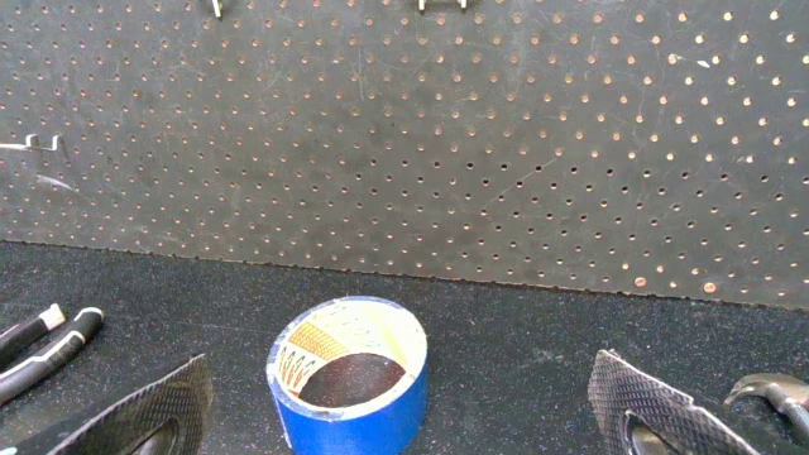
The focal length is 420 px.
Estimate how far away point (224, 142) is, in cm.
35.7
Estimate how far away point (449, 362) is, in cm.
28.7
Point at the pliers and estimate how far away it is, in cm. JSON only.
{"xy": [29, 372], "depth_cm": 27.9}
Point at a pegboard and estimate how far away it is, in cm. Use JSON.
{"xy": [546, 143], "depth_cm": 30.9}
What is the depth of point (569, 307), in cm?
33.2
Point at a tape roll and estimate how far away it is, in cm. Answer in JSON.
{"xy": [346, 360], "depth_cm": 28.3}
